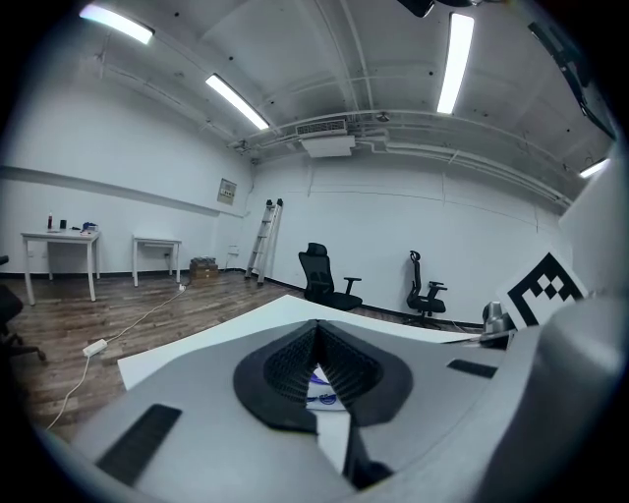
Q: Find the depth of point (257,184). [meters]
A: 3.466
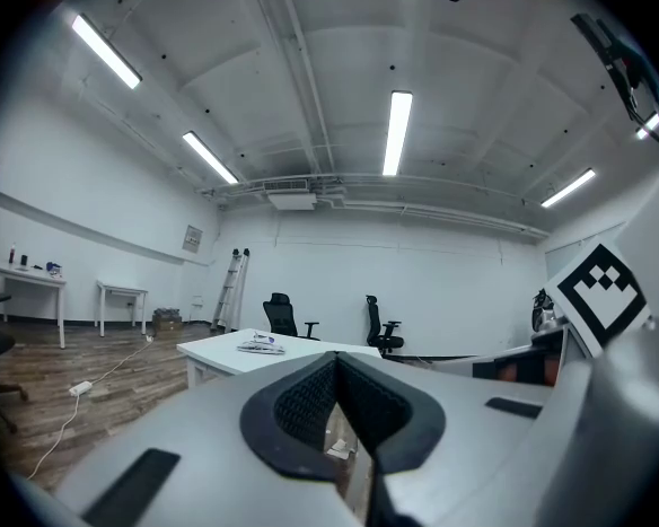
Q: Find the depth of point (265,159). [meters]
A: 2.821
